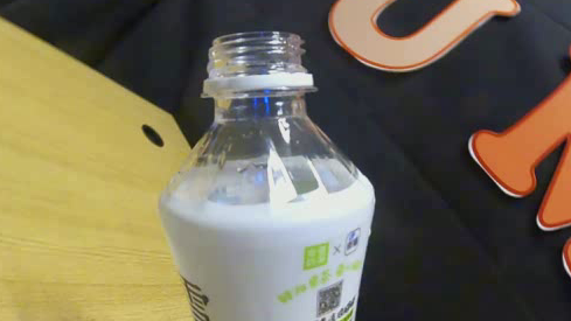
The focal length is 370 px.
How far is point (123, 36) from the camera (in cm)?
81.6
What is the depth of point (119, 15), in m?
0.747
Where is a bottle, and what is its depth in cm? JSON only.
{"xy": [265, 202], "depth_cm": 8.2}
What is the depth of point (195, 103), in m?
0.741
